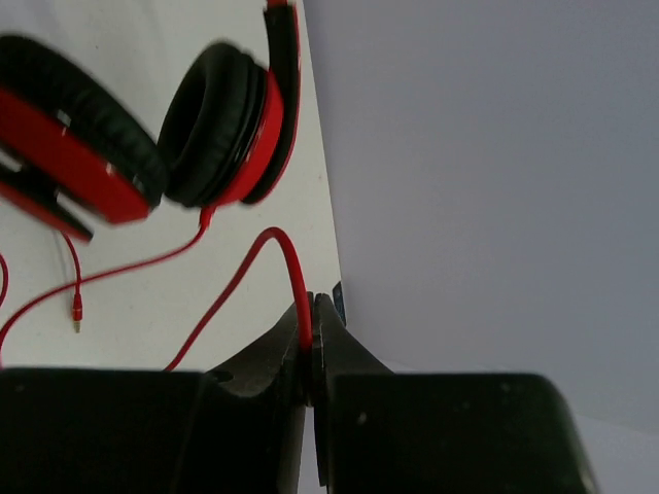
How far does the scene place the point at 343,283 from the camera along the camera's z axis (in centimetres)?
78.4

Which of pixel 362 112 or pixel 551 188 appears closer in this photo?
pixel 551 188

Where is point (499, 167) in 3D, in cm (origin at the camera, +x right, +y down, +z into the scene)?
(22.9, -11.6, 54.2)

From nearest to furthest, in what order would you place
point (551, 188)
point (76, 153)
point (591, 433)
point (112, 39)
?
1. point (76, 153)
2. point (112, 39)
3. point (551, 188)
4. point (591, 433)

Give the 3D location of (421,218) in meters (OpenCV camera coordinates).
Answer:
(0.145, -0.054, 0.636)

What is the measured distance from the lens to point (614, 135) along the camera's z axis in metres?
0.462

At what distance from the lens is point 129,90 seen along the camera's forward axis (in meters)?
0.355

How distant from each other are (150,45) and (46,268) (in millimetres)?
218

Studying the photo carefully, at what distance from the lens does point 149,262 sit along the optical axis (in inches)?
15.65

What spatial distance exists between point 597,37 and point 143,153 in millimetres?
487

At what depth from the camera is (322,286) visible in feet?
2.308

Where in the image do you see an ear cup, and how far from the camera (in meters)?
[221, 118], 0.186 meters

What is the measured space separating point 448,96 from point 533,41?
0.367 feet

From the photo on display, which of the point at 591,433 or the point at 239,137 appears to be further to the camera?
the point at 591,433

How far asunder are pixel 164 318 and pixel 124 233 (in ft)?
0.336

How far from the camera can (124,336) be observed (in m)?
0.382

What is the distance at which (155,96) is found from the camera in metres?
0.379

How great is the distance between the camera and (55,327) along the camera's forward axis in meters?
0.327

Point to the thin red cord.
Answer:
(273, 232)
